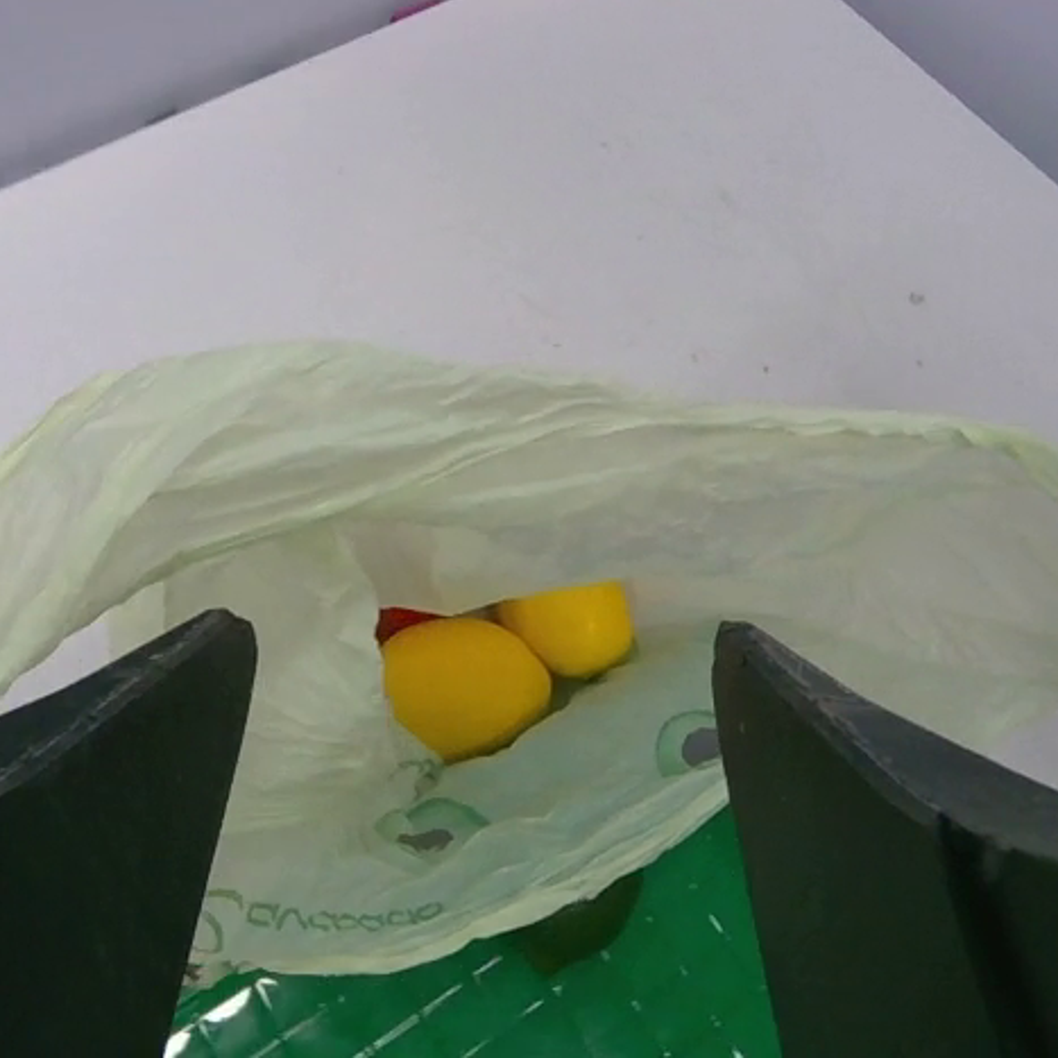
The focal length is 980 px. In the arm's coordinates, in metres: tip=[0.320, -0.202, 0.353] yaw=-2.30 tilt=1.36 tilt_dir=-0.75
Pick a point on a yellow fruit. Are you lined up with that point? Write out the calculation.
Yellow fruit: pixel (461, 685)
Spot straight below the gripper: (413, 857)
Offset right in the picture ≈ 0.019 m
Offset up in the picture ≈ 0.083 m
Picture right, in the arm's axes = (cos(yaw), sin(yaw)) = (cos(-2.30), sin(-2.30)) = (-0.666, -0.746)
Picture up, in the arm's axes = (-sin(yaw), cos(yaw)) = (0.746, -0.666)
Move = offset right × picture right + offset up × picture up = 0.019 × (-0.666, -0.746) + 0.083 × (0.746, -0.666) = (0.049, -0.069) m
Goal = tip + move = (0.320, -0.202) + (0.049, -0.069) = (0.369, -0.271) m
Length of the move = √(0.049² + (-0.069)²) = 0.085 m
Lined up (within 0.02 m)? 0.085 ≥ 0.02, so no
